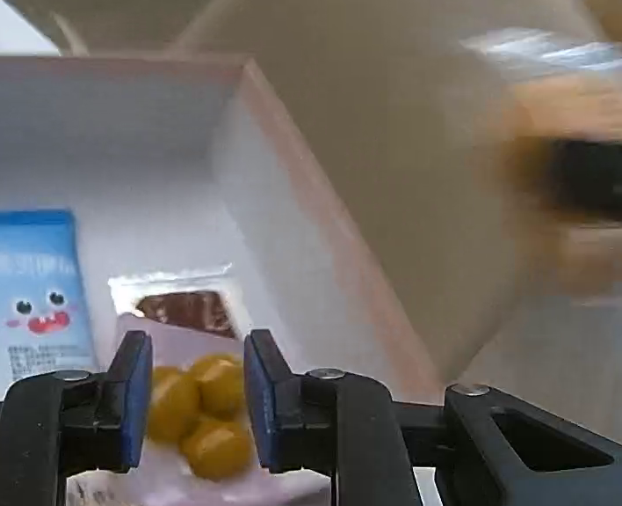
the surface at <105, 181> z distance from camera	11.9 in
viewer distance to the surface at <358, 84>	23.2 in
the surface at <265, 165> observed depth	12.0 in
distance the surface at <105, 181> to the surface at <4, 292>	3.4 in
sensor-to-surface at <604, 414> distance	67.6 in
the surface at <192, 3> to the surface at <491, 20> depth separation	54.6 in
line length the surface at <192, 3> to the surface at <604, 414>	68.7 in
